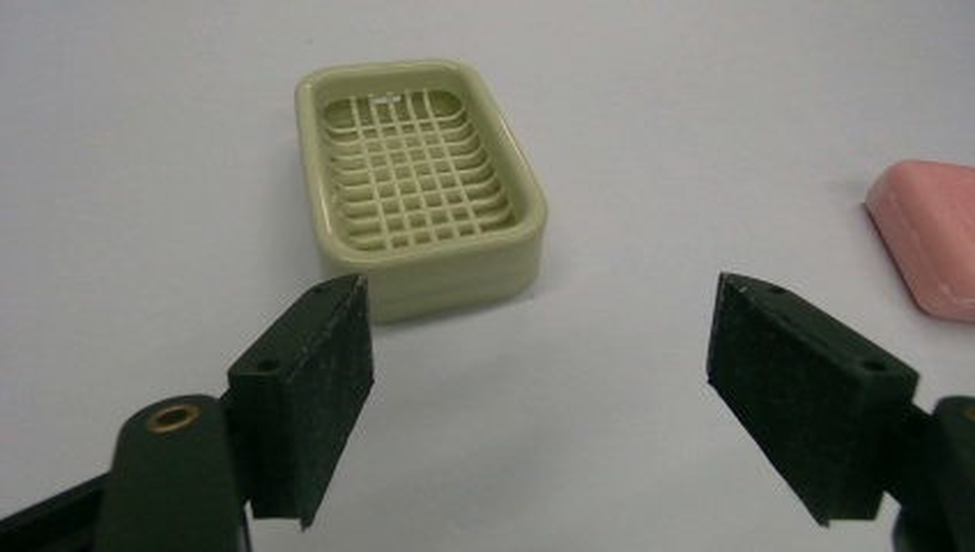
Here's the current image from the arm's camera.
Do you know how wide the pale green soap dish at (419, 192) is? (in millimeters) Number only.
83
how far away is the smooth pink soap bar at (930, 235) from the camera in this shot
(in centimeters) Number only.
20.7
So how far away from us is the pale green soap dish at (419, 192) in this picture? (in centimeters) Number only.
20.4
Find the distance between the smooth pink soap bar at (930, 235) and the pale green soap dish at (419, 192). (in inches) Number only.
8.4
